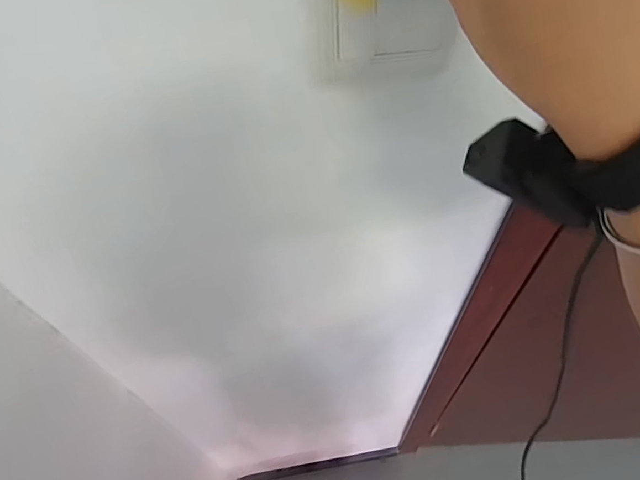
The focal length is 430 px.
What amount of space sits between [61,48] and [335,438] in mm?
933

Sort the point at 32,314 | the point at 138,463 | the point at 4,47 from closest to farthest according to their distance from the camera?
1. the point at 4,47
2. the point at 32,314
3. the point at 138,463

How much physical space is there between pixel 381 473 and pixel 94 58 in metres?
1.242

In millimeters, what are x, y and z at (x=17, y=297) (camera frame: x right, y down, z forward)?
(-262, 53, 407)

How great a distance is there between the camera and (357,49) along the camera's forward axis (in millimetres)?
255

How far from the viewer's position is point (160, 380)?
0.614m

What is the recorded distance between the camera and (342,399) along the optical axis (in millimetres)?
784

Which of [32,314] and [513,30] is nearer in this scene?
[513,30]

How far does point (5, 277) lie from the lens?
39.0 centimetres

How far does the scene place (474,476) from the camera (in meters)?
1.138

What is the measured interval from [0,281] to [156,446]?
37.2 cm

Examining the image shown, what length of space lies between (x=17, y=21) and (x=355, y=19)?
26.7cm

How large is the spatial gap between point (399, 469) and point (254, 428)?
594mm

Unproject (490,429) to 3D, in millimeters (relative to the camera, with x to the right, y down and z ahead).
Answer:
(478, 523, 1122)

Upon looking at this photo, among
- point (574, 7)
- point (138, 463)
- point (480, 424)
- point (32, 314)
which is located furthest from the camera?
point (480, 424)

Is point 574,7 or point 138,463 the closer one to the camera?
point 574,7

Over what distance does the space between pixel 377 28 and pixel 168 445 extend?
66.8 cm

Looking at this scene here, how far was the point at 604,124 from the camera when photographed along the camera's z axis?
0.445 ft

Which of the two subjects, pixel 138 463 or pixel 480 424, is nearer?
pixel 138 463

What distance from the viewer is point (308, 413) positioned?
2.728ft

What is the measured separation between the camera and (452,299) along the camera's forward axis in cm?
53.9

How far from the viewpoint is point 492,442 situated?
1.125m

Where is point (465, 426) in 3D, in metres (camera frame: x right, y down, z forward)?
(0.416, 0.526, 1.151)
